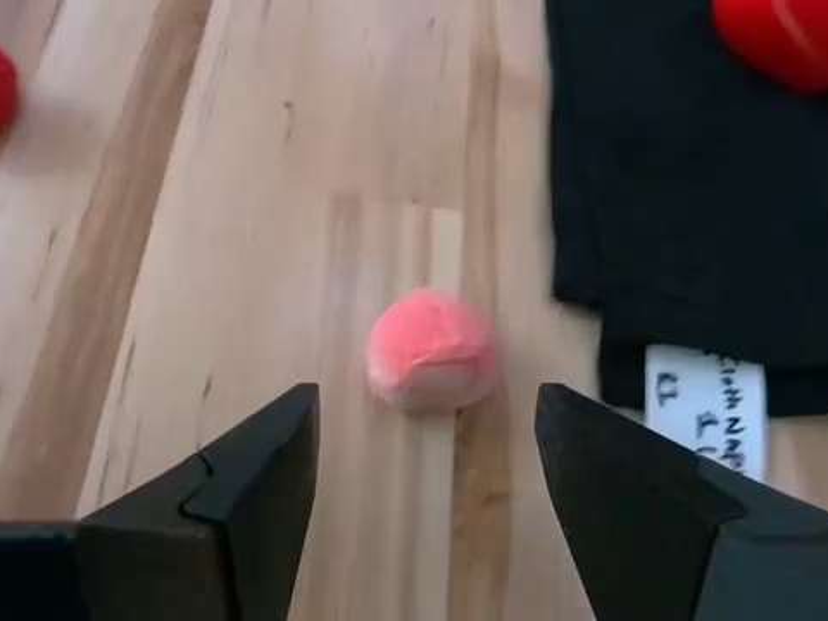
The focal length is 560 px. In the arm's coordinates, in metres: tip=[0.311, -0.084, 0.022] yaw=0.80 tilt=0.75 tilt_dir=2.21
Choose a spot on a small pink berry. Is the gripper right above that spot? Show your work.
Small pink berry: at (432, 351)
Where the gripper would land: (403, 446)
Gap right in the image: about 0.001 m
Gap up in the image: about 0.016 m
Image right, in the arm's axes = (cos(yaw), sin(yaw)) = (cos(0.80), sin(0.80)) = (0.697, 0.717)
Image up, in the arm's axes = (-sin(yaw), cos(yaw)) = (-0.717, 0.697)
Move = gap right * image right + gap up * image up = 0.001 * (0.697, 0.717) + 0.016 * (-0.717, 0.697) = (-0.011, 0.012) m
Target = tip + move = (0.311, -0.084) + (-0.011, 0.012) = (0.300, -0.072) m
Length of the move = sqrt((-0.011)^2 + 0.012^2) = 0.016 m
Lined up (within 0.02 m)? 0.016 < 0.02, so yes
